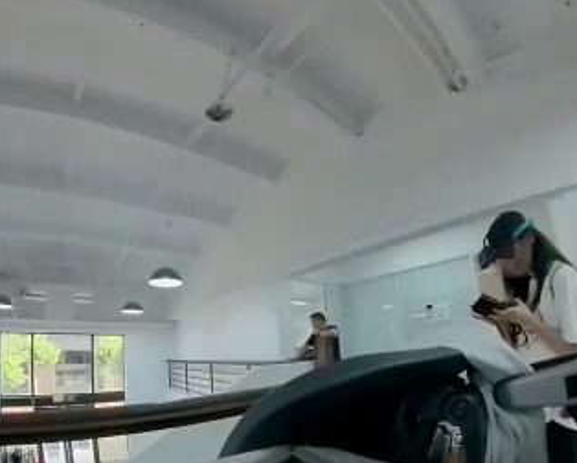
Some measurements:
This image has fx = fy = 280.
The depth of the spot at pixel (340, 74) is 2.84 m.
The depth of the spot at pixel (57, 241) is 4.64 m.
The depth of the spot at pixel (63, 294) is 5.29 m.
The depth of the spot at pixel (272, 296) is 4.47 m.
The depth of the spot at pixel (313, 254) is 3.67 m.
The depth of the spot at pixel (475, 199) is 2.22 m.
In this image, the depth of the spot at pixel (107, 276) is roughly 5.94 m.
